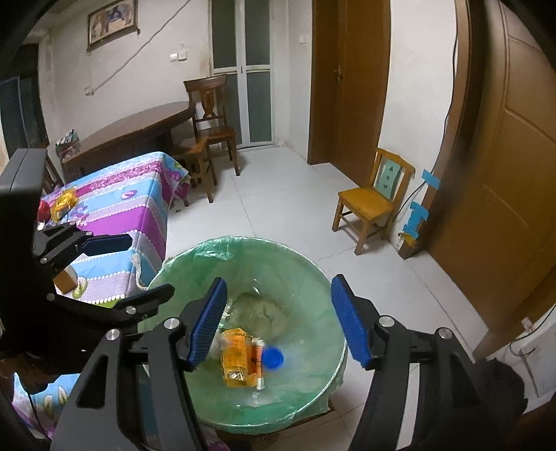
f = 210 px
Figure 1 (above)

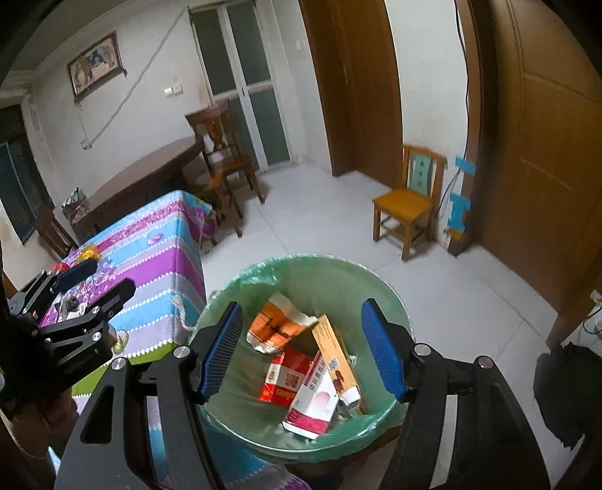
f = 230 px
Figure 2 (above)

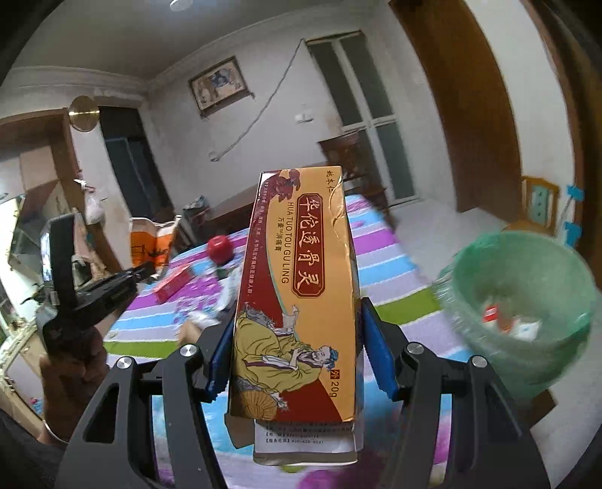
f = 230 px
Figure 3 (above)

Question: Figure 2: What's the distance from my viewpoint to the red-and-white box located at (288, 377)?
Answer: 277 millimetres

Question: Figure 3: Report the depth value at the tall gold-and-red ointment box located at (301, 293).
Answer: 101 millimetres

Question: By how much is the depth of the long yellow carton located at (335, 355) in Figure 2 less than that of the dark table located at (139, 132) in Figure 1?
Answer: 589 millimetres

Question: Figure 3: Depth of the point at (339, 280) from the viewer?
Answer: 103 millimetres

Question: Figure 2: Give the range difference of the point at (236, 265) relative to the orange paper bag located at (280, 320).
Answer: 1067 millimetres

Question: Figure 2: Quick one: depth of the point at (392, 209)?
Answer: 1046 millimetres

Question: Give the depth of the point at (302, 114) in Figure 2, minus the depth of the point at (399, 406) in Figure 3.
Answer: 1872 millimetres

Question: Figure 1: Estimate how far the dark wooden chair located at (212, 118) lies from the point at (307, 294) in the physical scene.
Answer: 2033 millimetres

